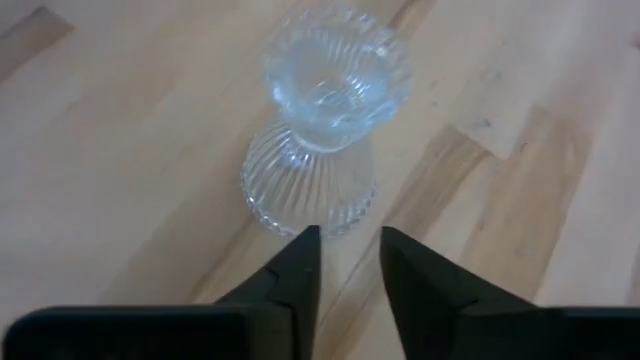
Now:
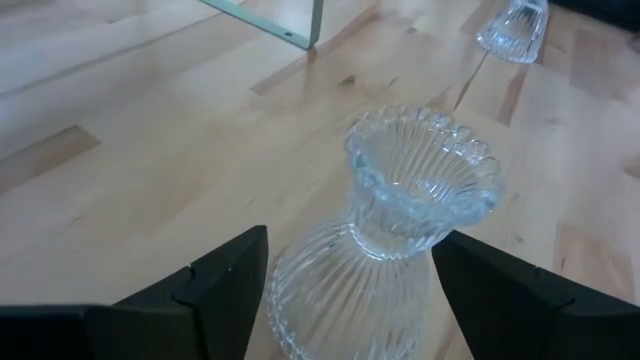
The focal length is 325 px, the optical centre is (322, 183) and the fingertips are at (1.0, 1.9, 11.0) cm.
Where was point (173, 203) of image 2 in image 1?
[154, 90]
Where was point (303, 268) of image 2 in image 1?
[264, 161]
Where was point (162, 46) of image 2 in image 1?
out of view
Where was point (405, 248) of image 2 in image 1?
[338, 143]
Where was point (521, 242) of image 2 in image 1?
[488, 126]
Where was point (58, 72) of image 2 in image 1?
out of view
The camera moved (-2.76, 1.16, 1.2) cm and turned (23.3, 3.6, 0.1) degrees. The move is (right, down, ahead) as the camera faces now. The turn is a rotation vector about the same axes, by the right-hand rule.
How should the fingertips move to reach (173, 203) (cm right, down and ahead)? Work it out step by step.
In image 1: (154, 90)
Lens distortion: small
Corrected for the turn = (154, 90) rotated by (-23.3, -3.6, -0.1) degrees = (133, 224)
Shift in x = 133 - 173 = -40 px
Pixels from centre = 133 - 322 = -189 px
Depth = (focal length * move right - pixels from centre * move ahead) / shift = (325 * (-2.76) - (-189) * 1.2) / (-40) = (-897 - (-226.8)) / (-40) = -670.2 / (-40) = 16.8 cm
Right of the camera = (x - centre x) * depth / focal length = (173 - 322) * 16.8 / 325 = -7.7 cm
Down from the camera = (y - centre y) * depth / focal length = (203 - 183) * 16.8 / 325 = 1.0 cm
Offset = (right, down, depth) - fingertips = (-7.7, 1.0, 16.8) - (1.0, 1.9, 11.0) = (-8.7, -0.9, 5.8) cm
Would the fingertips close on that exact spot? no
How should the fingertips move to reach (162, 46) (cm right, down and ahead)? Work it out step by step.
In image 1: out of view, so can't triangulate
Depth: about 24.7 cm
Right of the camera: about -12.3 cm
Down from the camera: about -10.5 cm
Offset = (right, down, depth) - fingertips = (-12.3, -10.5, 24.7) - (1.0, 1.9, 11.0) = (-13.3, -12.4, 13.7) cm
Would the fingertips close on that exact spot? no
